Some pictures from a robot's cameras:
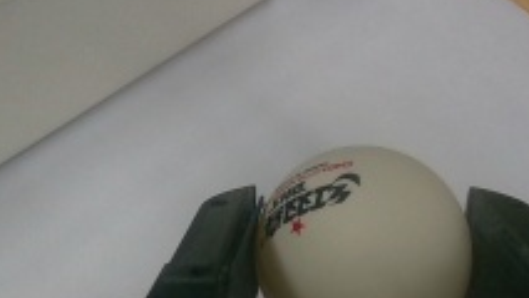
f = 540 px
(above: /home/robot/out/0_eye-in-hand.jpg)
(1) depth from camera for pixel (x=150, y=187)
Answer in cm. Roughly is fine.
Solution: 28
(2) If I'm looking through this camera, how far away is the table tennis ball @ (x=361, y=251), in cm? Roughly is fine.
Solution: 8
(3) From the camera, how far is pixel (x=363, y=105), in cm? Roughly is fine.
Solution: 31
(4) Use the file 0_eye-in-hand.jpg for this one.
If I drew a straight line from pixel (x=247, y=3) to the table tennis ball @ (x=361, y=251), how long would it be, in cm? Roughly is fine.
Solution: 27
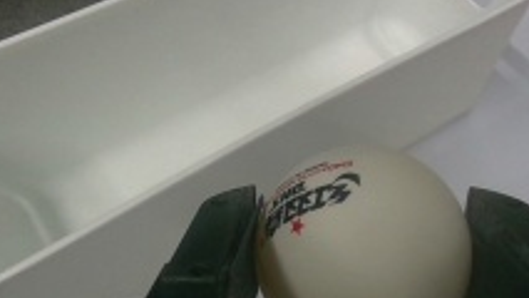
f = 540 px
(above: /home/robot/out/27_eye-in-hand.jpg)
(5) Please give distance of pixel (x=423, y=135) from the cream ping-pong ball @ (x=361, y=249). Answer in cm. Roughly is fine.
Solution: 24
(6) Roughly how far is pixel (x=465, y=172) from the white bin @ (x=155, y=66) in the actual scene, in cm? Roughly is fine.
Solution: 18
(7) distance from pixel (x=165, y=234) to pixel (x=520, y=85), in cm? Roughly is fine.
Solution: 24
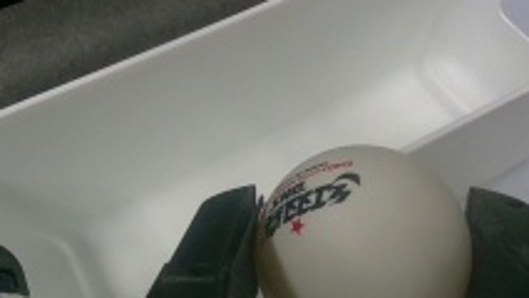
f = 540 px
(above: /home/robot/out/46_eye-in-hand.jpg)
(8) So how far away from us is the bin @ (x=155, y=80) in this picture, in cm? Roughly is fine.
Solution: 23
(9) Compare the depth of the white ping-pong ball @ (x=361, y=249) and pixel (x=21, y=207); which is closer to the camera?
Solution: white ping-pong ball @ (x=361, y=249)
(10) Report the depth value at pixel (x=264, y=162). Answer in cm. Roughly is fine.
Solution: 30
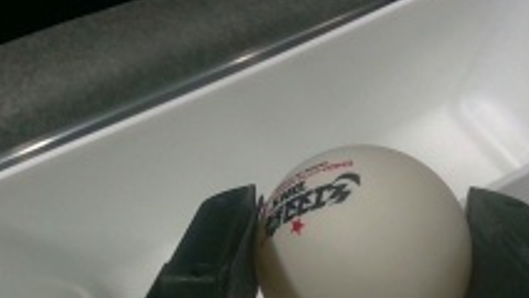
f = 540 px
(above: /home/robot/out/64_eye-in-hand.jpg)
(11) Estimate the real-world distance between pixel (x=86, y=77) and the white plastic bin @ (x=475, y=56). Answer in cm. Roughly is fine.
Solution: 109
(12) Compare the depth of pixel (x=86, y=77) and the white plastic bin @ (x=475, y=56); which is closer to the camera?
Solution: white plastic bin @ (x=475, y=56)
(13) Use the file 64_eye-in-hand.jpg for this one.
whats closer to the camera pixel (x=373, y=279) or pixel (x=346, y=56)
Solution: pixel (x=373, y=279)
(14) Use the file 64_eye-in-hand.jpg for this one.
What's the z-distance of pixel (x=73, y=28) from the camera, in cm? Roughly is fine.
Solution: 133
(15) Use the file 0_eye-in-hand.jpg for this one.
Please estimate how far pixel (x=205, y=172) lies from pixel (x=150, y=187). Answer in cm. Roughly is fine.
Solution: 3
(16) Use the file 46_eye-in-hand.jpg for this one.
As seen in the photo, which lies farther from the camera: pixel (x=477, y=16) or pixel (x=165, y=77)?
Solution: pixel (x=477, y=16)
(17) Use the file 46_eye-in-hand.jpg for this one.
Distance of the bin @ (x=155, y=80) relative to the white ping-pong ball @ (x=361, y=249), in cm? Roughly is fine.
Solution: 18
